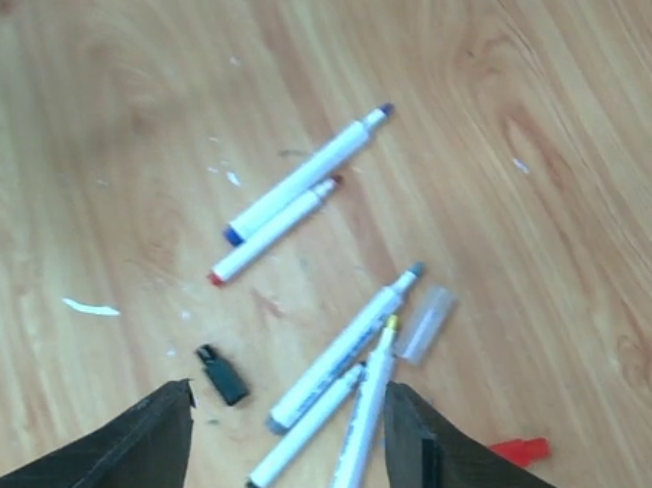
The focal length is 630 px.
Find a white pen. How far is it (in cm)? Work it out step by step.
Position in the image: (352, 139)
Edge pixels: (227, 240), (392, 107)
Apparent size = √((392 - 227)² + (240 - 107)²) = 212 px
Real size ≈ 11.2 cm
Depth = focal length × real size / apparent size = 630 × 11.2 / 212 = 33.3 cm
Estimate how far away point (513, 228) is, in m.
0.313
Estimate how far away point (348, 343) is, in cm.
30.9
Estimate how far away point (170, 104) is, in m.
0.356
